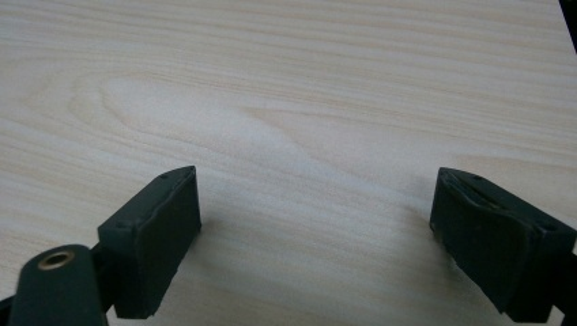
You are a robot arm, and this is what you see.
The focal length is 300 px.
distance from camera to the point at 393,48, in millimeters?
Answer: The depth is 148 mm.
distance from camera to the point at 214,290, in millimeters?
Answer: The depth is 95 mm.
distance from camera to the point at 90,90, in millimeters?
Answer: The depth is 137 mm.
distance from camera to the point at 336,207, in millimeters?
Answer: The depth is 108 mm.
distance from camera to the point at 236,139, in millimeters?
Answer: The depth is 123 mm.
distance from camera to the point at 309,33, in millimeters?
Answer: The depth is 154 mm.
